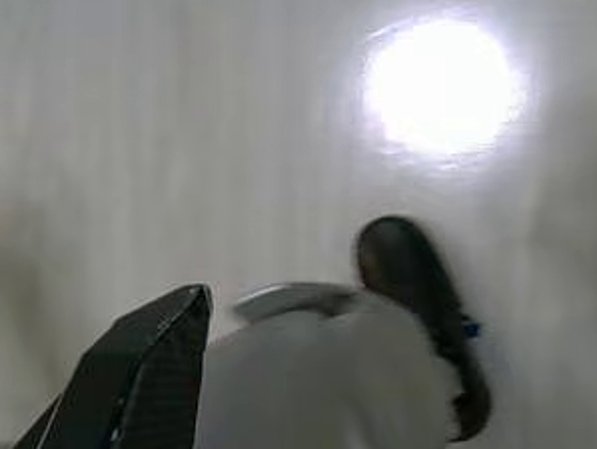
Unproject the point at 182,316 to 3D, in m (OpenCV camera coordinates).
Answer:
(-0.014, 0.011, 0.103)

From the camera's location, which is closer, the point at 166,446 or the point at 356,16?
the point at 166,446

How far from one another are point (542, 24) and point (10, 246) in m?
0.514

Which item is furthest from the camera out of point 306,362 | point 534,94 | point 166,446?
point 534,94

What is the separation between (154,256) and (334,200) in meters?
0.171

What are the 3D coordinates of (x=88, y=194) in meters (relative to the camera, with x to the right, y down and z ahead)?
(-0.186, -0.027, 0.745)

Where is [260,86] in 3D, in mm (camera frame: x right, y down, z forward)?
(-31, -117, 693)

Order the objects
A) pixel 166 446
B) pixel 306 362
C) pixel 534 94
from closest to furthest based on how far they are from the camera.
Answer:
pixel 166 446
pixel 306 362
pixel 534 94

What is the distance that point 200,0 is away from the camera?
700 millimetres

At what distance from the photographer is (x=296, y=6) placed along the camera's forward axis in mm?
679

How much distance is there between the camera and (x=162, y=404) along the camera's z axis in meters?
0.091

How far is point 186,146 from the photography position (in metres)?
0.715

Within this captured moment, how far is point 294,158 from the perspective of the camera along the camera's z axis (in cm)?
69.1

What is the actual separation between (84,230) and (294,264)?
7.76 inches

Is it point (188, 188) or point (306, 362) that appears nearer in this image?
point (306, 362)

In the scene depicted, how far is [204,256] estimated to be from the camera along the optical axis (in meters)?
0.719

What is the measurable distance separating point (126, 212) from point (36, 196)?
9.0cm

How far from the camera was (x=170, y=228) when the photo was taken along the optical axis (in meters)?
0.726

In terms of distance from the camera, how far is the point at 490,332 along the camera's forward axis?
0.667 meters

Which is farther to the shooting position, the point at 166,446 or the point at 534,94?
the point at 534,94

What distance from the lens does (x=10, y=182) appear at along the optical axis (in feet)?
2.521

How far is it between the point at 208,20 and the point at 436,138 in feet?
0.723

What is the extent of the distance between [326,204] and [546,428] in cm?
26.5
